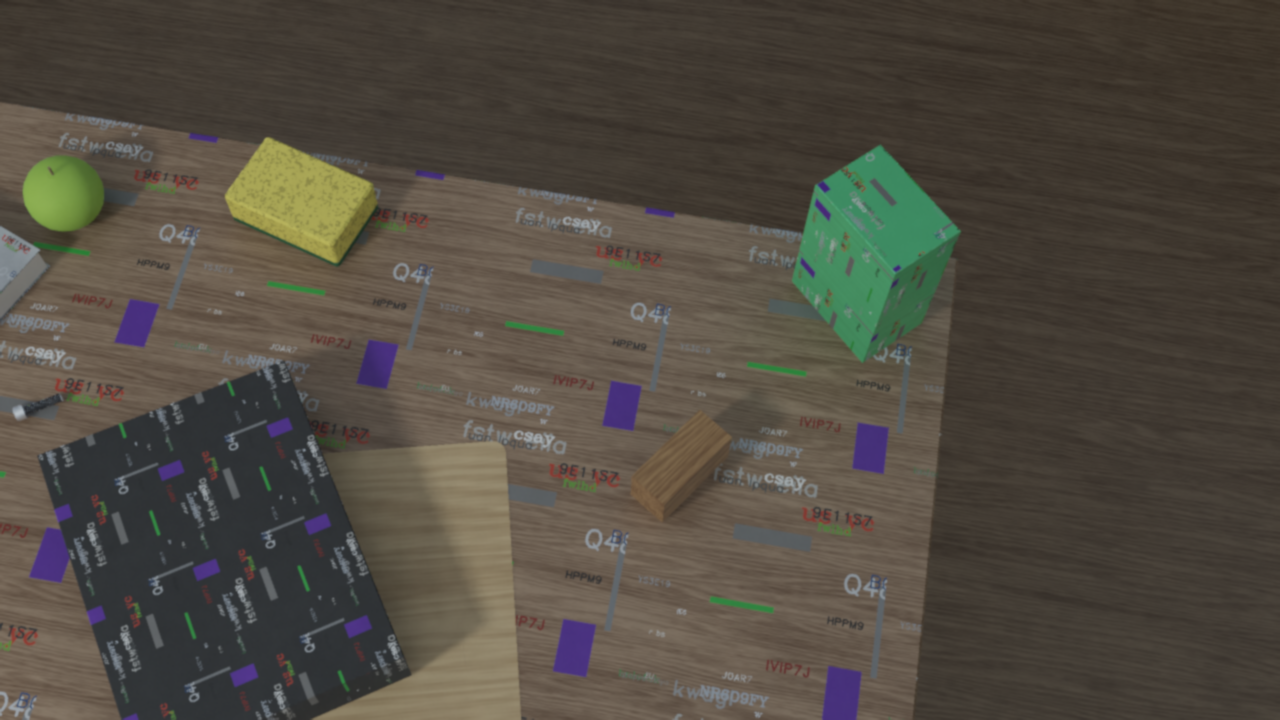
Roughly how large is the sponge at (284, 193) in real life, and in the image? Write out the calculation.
Real size ≈ 11.4 cm
Edge pixels: (240, 173), (363, 229)
Size in the image = √((363 − 240)² + (229 − 173)²) = 135 px
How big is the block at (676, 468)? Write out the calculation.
Real size ≈ 8.7 cm
Edge pixels: (642, 503), (719, 426)
Size in the image = √((719 − 642)² + (503 − 426)²) = 109 px
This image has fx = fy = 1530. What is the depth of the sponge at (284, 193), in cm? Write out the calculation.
Distance from the camera = focal length × real size ÷ size in the image = 1530 × 11.4 ÷ 135 = 129.2 cm
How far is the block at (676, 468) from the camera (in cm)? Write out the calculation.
Distance from the camera = focal length × real size ÷ size in the image = 1530 × 8.7 ÷ 109 = 122.1 cm
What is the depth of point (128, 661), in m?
1.098
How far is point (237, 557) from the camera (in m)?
1.134
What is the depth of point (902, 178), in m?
1.177
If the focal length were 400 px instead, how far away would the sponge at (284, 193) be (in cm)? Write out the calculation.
Distance from the camera = focal length × real size ÷ size in the image = 400 × 11.4 ÷ 135 = 33.8 cm
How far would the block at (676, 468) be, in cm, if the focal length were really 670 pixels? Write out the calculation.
Distance from the camera = focal length × real size ÷ size in the image = 670 × 8.7 ÷ 109 = 53.5 cm
